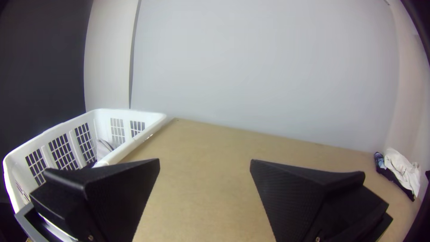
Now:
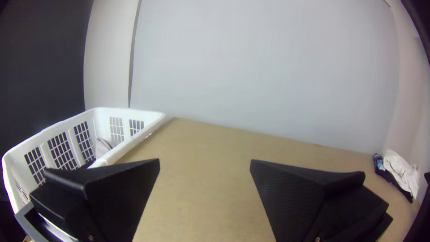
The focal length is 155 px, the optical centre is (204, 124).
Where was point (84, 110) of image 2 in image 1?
[85, 111]
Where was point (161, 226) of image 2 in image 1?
[164, 227]
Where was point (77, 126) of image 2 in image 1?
[78, 128]
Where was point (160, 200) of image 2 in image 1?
[162, 201]
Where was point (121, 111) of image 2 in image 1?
[122, 113]
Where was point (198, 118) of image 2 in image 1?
[199, 118]
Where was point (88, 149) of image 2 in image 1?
[89, 150]
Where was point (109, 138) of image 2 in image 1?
[110, 139]
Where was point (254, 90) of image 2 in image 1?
[255, 90]
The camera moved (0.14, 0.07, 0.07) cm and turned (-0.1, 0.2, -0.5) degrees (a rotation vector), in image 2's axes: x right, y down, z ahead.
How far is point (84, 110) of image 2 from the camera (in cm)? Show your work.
Match in image 1: (85, 111)
Lens distortion: too large to triangulate
Estimated depth ~ 102.9 cm
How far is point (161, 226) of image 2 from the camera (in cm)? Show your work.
Match in image 1: (164, 227)
Lens distortion: too large to triangulate
Estimated depth ~ 16.8 cm
